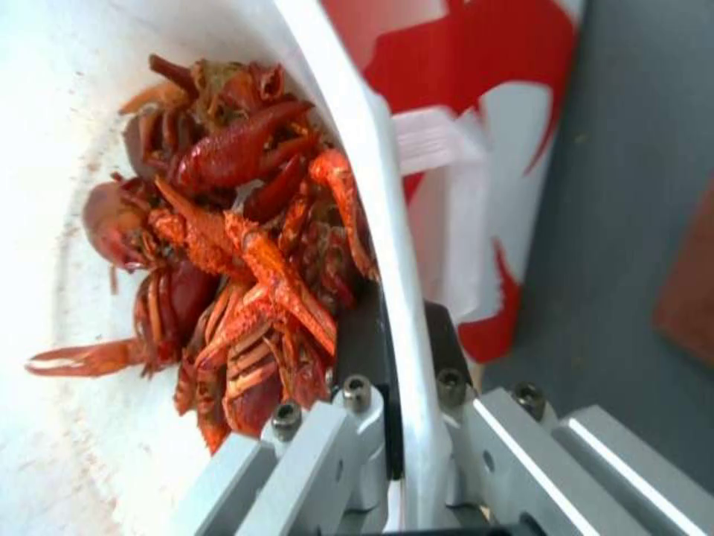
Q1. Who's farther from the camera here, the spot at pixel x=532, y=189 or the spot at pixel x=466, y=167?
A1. The spot at pixel x=532, y=189 sits farther back.

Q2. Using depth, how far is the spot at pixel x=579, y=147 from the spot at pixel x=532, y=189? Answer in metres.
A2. It comes to 0.052 meters.

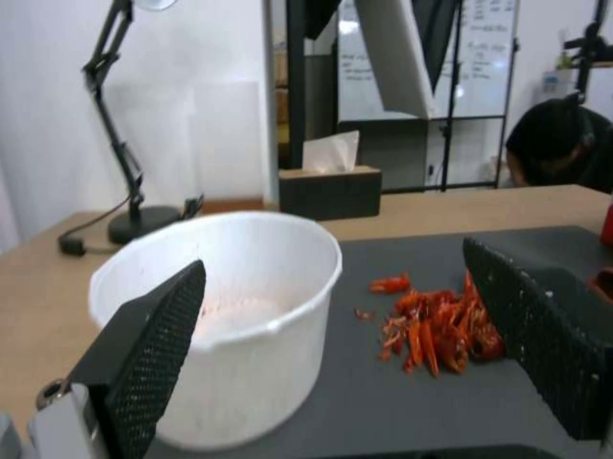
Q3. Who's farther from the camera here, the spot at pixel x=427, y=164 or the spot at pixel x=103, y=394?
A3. The spot at pixel x=427, y=164 sits farther back.

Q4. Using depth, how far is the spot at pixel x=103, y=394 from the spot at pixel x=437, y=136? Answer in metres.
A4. It comes to 3.166 meters.

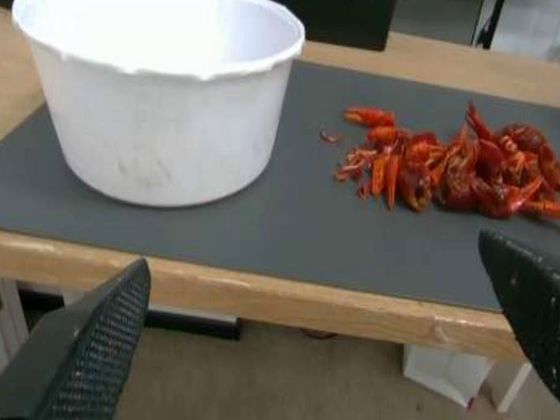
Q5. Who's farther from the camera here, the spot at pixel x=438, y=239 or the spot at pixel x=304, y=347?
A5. The spot at pixel x=304, y=347 sits farther back.

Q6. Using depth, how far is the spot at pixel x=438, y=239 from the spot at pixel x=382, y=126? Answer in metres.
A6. It comes to 0.157 meters.

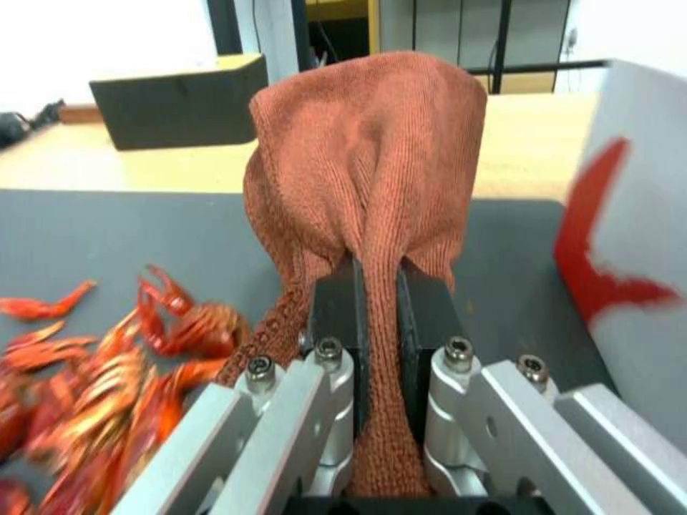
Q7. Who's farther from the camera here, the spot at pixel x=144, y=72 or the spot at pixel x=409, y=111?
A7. The spot at pixel x=144, y=72 sits farther back.

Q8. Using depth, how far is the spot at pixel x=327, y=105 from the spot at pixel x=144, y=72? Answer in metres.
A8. It comes to 0.441 meters.

